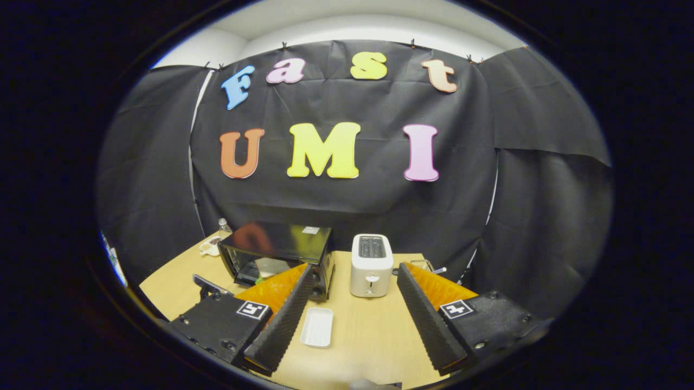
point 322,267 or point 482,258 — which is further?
point 482,258

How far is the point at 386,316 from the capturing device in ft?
1.278

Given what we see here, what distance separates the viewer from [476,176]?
0.727 meters

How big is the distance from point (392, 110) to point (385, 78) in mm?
231

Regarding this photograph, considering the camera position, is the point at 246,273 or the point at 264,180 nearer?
the point at 246,273

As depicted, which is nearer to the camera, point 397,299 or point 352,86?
point 397,299

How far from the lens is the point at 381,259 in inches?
17.85

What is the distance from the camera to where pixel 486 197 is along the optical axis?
742 mm

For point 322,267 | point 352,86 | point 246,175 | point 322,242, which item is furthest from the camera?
point 246,175

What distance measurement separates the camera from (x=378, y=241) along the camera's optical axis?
57.3 centimetres

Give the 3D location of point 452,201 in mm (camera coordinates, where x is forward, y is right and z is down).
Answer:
(771, 523, 14)

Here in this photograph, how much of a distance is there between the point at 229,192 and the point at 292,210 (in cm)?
44.9

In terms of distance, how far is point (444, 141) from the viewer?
71.0 centimetres

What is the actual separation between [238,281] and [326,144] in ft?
2.461

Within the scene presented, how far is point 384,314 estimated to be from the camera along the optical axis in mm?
395

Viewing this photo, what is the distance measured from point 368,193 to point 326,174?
0.225m

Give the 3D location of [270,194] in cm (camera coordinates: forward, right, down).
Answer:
(84.6, -40.9, -2.8)

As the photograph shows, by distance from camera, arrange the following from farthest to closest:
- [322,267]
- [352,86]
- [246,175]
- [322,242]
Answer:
[246,175], [352,86], [322,242], [322,267]

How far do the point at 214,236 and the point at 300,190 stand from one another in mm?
630

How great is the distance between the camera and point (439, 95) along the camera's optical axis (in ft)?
2.177

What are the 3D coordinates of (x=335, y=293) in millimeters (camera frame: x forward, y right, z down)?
(497, -45, 355)

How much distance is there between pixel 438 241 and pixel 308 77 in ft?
4.048

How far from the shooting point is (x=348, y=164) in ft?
2.606
